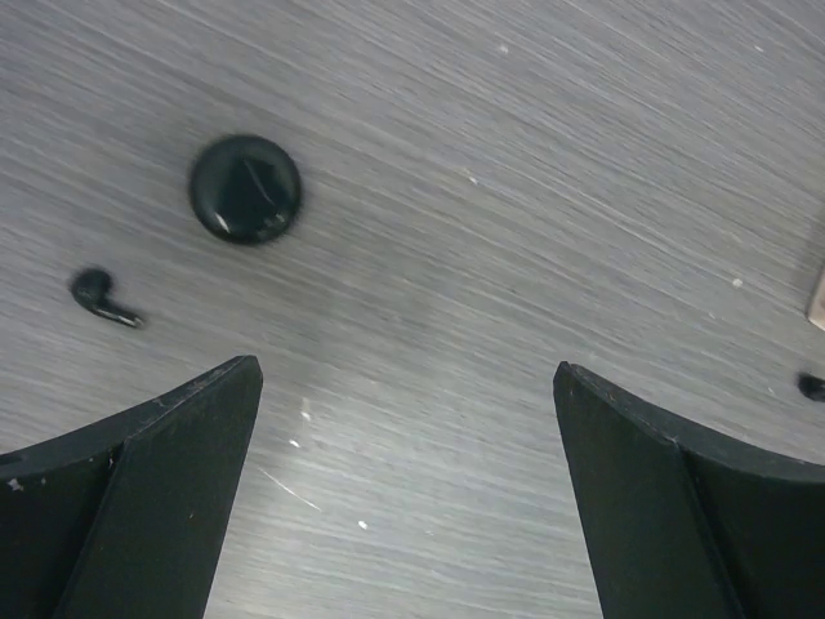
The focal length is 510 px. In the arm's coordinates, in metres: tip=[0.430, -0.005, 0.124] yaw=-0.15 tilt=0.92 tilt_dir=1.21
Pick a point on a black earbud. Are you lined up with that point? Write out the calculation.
Black earbud: pixel (93, 284)
Where the gripper would land if it went straight down: (349, 347)
Error right in the image ~ -0.111 m
Error up in the image ~ 0.027 m
Image right, in the arm's axes = (cos(yaw), sin(yaw)) = (cos(-0.15), sin(-0.15)) = (0.989, -0.149)
Image up, in the arm's axes = (-sin(yaw), cos(yaw)) = (0.149, 0.989)
Move = error right * image right + error up * image up = -0.111 * (0.989, -0.149) + 0.027 * (0.149, 0.989) = (-0.106, 0.043) m
Target = tip + move = (0.430, -0.005) + (-0.106, 0.043) = (0.324, 0.038) m
Length of the move = sqrt((-0.106)**2 + 0.043**2) = 0.114 m
Lined up (within 0.02 m)? 0.114 >= 0.02, so no
